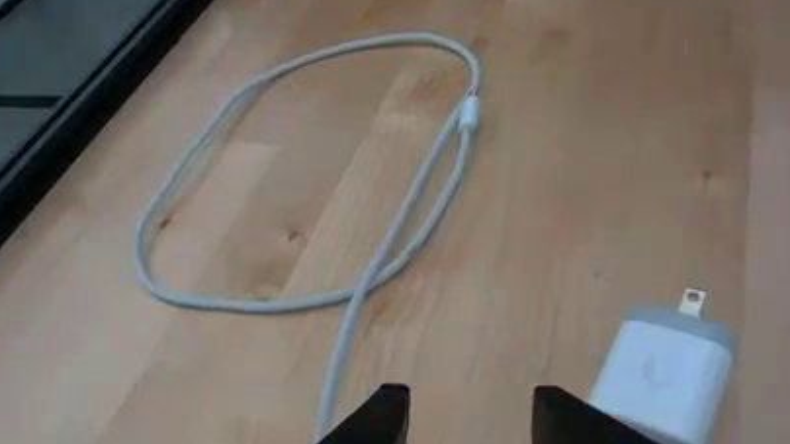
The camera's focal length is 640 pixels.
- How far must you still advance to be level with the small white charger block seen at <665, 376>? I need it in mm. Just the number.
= 74
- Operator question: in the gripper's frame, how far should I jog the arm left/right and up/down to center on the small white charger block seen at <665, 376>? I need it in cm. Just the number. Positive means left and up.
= -6.8, -3.0
